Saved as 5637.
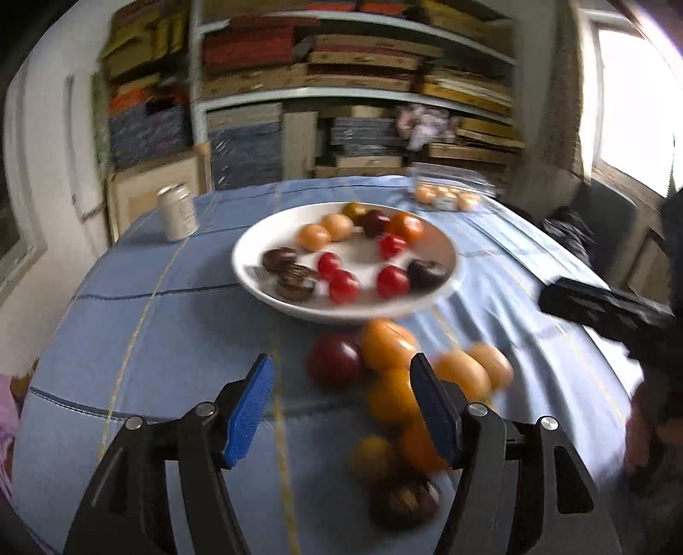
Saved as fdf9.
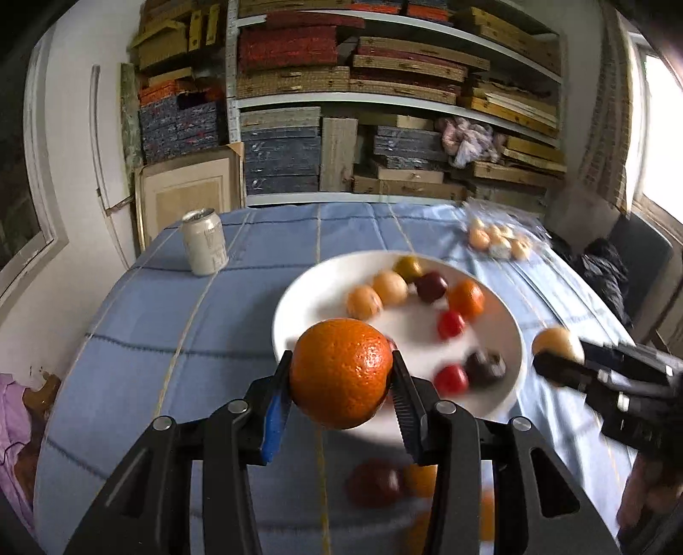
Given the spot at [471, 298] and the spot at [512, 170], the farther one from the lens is the spot at [512, 170].
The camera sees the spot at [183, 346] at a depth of 25.1 cm.
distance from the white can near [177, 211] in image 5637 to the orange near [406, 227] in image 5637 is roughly 34.6 cm
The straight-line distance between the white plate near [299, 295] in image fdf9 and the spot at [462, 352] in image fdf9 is 18.4 cm.
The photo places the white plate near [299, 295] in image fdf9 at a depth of 28.2 cm.
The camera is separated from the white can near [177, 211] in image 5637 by 34.5 cm.
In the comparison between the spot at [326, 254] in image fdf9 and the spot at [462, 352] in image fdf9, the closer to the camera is the spot at [462, 352] in image fdf9.
